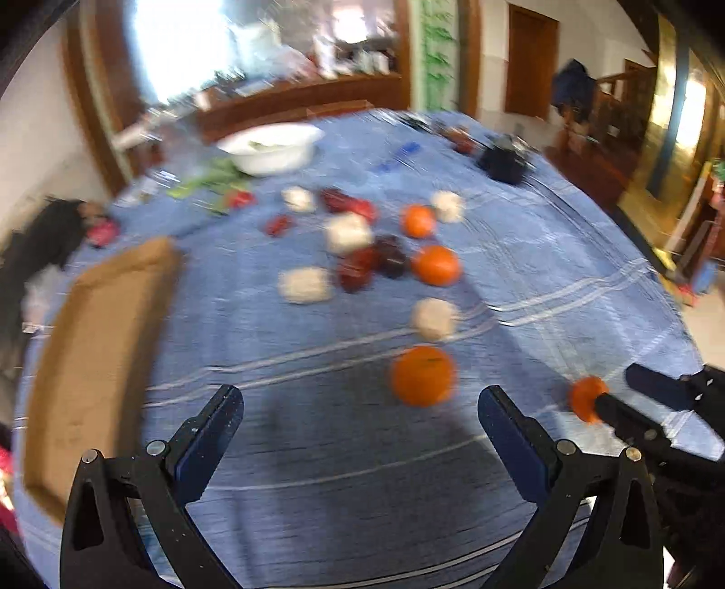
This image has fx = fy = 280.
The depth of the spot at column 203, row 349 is 19.5 centimeters.
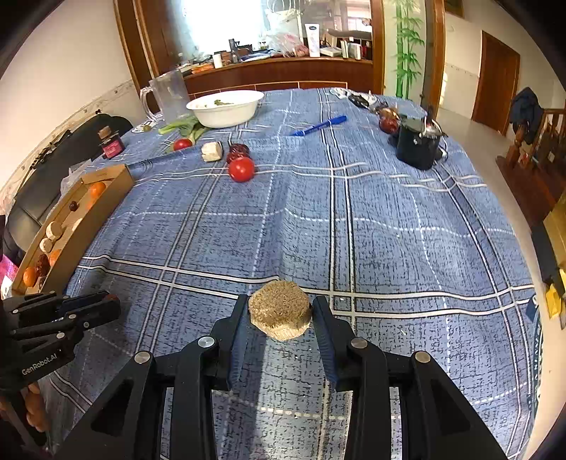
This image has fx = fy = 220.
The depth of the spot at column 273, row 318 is 10.3 centimeters.
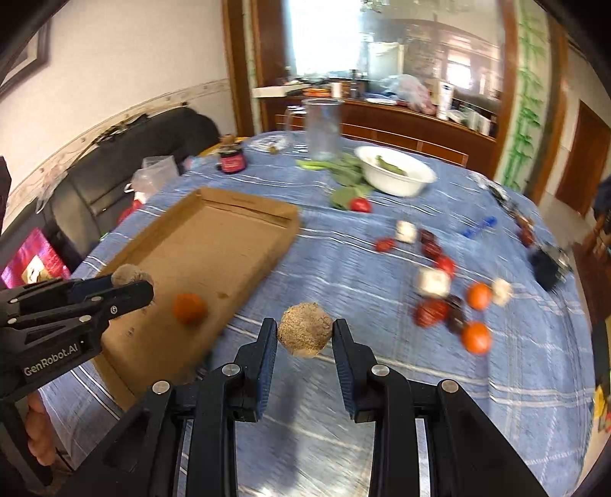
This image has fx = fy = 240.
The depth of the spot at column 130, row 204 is 89.7 centimeters.
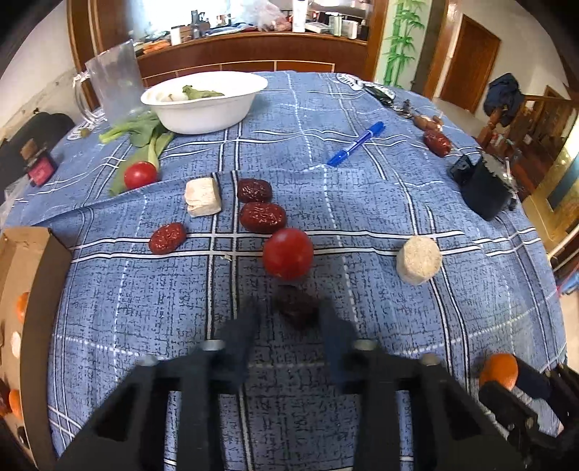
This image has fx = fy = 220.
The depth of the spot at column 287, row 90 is 29.6 centimeters.
